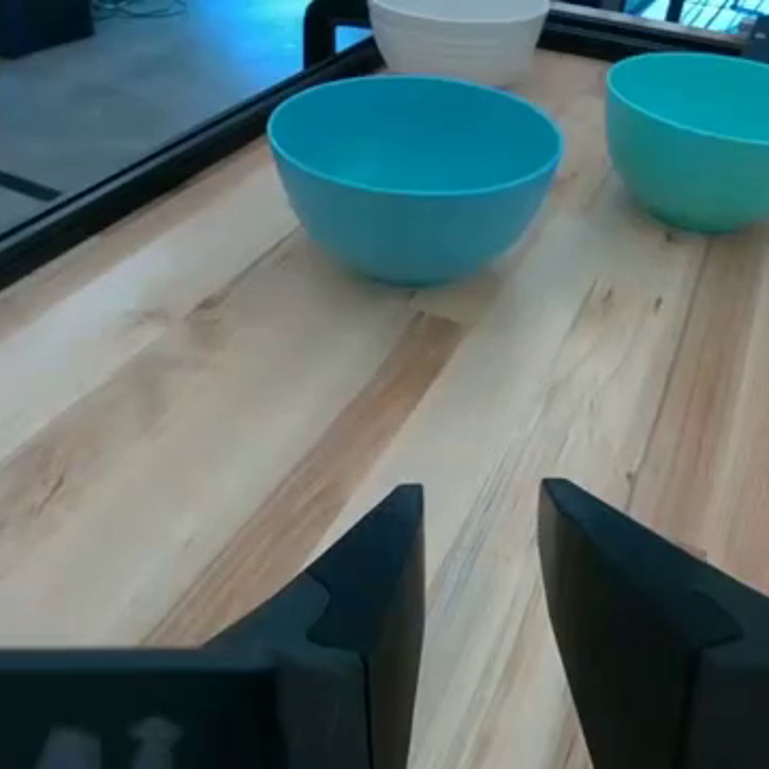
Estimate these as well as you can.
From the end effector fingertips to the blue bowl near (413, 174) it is 34.6 cm.
